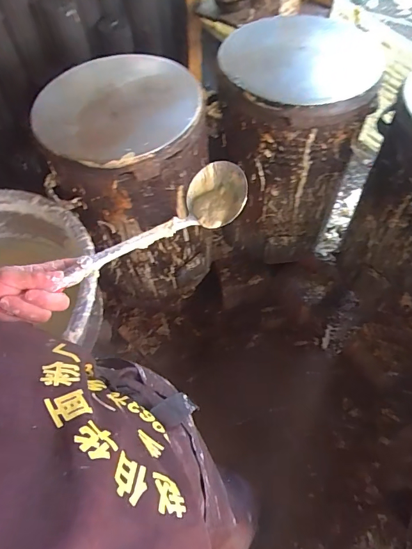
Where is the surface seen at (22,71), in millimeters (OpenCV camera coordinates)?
(-559, -617, 1173)

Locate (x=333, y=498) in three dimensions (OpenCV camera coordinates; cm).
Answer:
(39.2, 68.6, 118.6)

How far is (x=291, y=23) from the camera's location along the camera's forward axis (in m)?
0.983

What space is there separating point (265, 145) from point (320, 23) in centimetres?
35.5

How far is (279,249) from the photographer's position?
4.210ft

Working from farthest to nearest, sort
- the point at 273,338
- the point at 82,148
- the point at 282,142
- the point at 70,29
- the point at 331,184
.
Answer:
the point at 273,338 > the point at 70,29 > the point at 331,184 > the point at 282,142 > the point at 82,148

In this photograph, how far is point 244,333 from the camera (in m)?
1.477

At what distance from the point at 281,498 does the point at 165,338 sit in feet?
2.052

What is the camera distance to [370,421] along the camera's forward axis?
1.299 meters

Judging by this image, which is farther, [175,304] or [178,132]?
[175,304]

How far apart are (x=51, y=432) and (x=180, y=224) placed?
1.030 feet

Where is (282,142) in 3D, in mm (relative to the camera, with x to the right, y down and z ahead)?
(178, -308, 900)

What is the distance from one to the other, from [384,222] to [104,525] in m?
0.953

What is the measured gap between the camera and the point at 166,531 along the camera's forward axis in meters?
0.275

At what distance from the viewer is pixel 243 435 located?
1.303 metres

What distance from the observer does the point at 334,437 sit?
1.286 metres

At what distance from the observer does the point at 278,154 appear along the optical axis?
3.070 feet

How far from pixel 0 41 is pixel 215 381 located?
126.6 centimetres

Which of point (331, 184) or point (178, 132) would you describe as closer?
point (178, 132)

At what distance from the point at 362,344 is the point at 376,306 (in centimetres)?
15.1

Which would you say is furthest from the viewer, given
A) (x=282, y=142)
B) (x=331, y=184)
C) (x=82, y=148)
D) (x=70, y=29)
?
(x=70, y=29)

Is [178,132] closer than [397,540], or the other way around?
[178,132]

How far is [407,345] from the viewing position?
118.5cm
